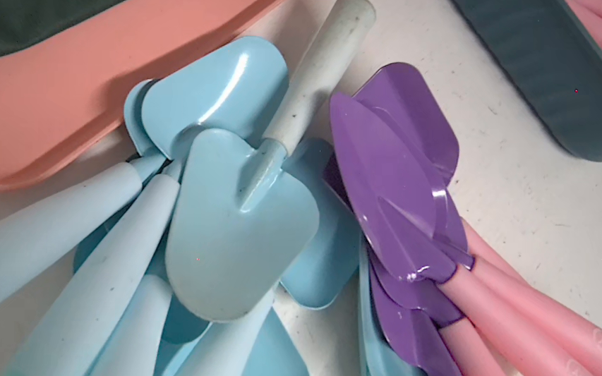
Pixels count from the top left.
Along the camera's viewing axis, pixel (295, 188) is 9.8 inches out.
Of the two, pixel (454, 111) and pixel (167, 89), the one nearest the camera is pixel (167, 89).
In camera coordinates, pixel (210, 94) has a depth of 9.5 inches.
